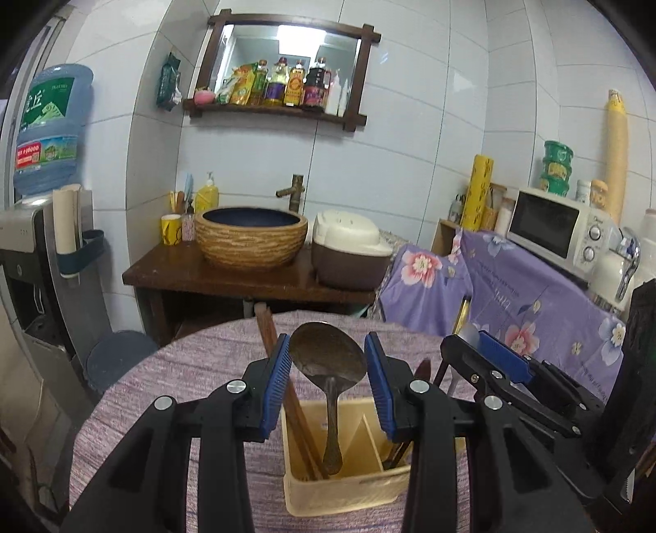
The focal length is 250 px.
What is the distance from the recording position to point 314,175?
3.313ft

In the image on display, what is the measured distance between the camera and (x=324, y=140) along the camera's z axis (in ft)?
3.122

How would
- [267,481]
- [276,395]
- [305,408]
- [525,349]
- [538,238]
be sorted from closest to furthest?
[276,395], [305,408], [267,481], [525,349], [538,238]

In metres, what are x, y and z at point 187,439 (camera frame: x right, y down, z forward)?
(-0.046, 0.054, 0.060)

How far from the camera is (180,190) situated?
90.9cm

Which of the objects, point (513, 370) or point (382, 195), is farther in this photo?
point (382, 195)

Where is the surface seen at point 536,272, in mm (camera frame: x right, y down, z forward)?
(686, -9, 622)

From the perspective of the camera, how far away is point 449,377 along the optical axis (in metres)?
0.416

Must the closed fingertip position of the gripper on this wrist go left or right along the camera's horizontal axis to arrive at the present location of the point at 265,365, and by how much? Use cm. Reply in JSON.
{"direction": "left", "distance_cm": 2.5}

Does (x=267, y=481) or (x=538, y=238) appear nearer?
(x=267, y=481)

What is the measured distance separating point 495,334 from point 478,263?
30.7 centimetres

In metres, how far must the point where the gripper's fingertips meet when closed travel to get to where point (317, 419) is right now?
0.100

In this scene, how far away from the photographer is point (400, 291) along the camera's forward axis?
741mm

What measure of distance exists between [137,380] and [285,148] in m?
0.961

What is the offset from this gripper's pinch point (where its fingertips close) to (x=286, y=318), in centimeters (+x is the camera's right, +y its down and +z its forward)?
(-9.0, 5.9, 40.4)

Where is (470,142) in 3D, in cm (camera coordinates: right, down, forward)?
(74.8, -70.1, 103.6)

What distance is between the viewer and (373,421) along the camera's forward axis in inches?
7.82

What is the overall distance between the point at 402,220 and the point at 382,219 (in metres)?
0.105

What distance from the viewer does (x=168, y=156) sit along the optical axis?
0.762m

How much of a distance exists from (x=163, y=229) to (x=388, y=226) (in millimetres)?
982

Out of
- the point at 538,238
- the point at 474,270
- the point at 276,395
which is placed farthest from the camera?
the point at 474,270

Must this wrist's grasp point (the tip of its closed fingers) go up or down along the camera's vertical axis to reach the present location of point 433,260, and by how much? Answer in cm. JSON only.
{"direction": "up", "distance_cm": 8.2}

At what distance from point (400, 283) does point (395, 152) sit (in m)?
0.647

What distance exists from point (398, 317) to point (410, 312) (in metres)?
0.040

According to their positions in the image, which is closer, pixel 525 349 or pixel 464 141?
pixel 525 349

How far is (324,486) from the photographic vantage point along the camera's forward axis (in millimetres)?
120

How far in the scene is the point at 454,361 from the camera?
0.135 metres
